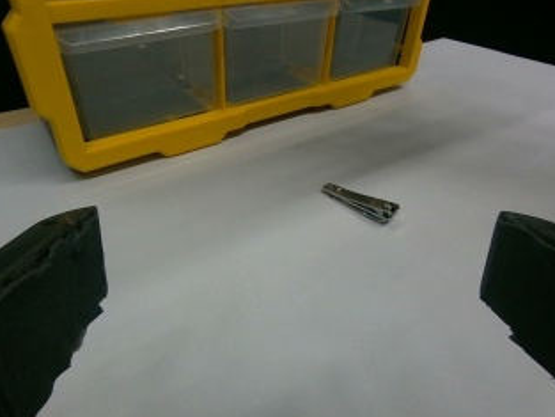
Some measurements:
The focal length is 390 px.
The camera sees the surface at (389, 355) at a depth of 0.184 m.
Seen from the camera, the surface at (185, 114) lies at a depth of 0.320 m.
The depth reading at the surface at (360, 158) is 0.330 m.
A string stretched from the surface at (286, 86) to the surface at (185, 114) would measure 0.106 m.
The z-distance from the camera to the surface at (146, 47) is 0.273 m.
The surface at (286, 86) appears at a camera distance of 0.370 m.
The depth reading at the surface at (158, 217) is 0.255 m.
